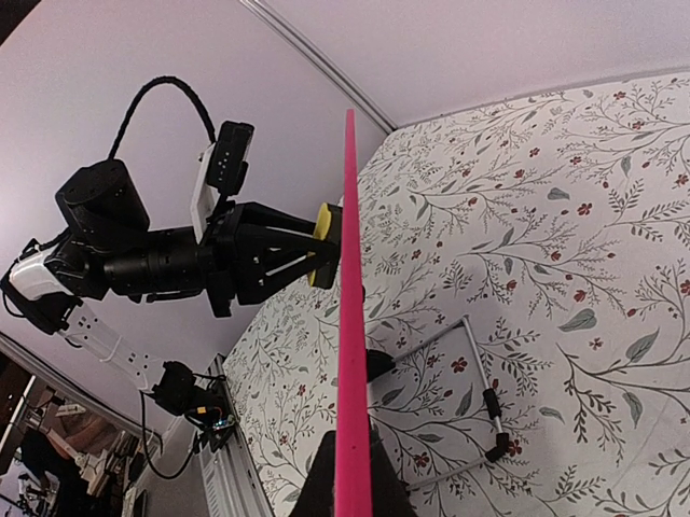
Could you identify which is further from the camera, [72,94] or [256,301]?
[72,94]

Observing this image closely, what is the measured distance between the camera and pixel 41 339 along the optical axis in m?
0.646

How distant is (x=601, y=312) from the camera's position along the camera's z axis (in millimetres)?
244

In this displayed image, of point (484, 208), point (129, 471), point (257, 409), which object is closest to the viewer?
point (484, 208)

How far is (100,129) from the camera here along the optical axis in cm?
65.2

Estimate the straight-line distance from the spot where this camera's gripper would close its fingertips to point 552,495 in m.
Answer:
0.202

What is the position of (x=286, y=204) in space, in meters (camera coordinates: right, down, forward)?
(-0.146, -0.127, 0.869)

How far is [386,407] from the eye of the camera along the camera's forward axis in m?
0.363

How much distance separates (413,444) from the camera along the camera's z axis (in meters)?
0.307

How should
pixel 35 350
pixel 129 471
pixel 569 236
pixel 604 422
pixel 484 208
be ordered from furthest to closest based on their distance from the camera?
1. pixel 129 471
2. pixel 35 350
3. pixel 484 208
4. pixel 569 236
5. pixel 604 422

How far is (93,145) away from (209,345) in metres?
0.546

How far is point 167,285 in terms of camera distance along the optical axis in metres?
0.291

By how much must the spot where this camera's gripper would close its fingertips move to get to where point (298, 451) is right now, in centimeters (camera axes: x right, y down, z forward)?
(-6.3, 19.3, 32.2)

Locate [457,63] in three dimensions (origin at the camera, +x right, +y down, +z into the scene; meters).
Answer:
(0.204, -0.357, 0.592)

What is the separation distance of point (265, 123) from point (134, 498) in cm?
102.2

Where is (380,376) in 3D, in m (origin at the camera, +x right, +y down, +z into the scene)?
(0.038, 0.136, 0.402)

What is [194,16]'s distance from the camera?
698 millimetres

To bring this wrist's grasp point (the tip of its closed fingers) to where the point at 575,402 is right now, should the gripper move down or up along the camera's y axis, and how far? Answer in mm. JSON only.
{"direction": "down", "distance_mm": 55}

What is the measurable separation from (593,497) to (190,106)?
917mm

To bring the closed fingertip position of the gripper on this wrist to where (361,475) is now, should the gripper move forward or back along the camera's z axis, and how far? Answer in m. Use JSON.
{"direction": "back", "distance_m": 0.028}

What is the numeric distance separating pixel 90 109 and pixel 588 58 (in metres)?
0.946

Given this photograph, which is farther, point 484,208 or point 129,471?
point 129,471

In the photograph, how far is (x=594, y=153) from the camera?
1.112 feet

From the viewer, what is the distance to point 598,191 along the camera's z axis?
309 mm

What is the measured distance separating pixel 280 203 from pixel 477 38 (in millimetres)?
566

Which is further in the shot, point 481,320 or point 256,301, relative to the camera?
point 481,320

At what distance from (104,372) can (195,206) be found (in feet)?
2.420
